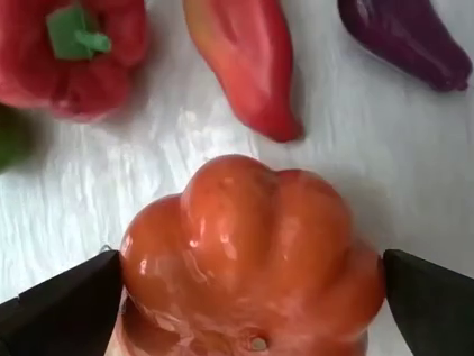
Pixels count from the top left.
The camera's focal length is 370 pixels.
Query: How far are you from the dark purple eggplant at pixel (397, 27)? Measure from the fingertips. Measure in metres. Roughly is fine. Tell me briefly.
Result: The distance from the fingertips to the dark purple eggplant at pixel (397, 27) is 0.09 metres.
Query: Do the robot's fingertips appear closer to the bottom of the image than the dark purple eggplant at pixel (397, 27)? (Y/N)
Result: Y.
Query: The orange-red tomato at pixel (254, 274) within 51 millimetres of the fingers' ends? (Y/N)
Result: Y
